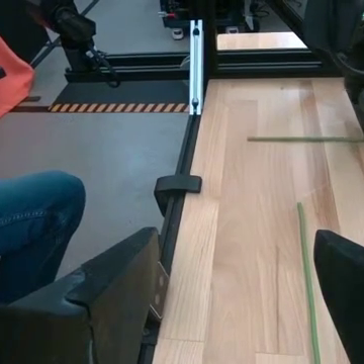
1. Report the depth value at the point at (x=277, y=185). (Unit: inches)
16.1 in
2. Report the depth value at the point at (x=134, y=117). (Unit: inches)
75.5 in
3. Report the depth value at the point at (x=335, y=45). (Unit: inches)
12.7 in
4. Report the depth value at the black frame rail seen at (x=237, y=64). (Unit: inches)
23.2 in
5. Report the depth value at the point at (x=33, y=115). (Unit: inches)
82.4 in
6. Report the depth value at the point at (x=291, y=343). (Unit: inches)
11.2 in
